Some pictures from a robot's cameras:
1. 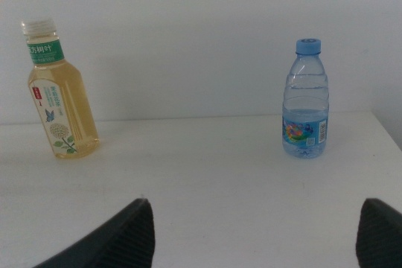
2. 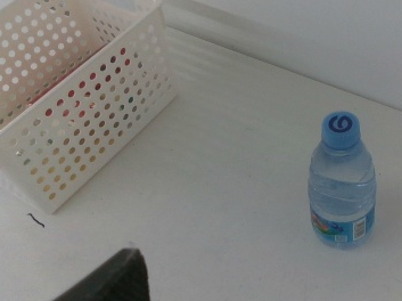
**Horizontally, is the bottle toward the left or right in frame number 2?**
right

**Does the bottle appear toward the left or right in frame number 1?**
left

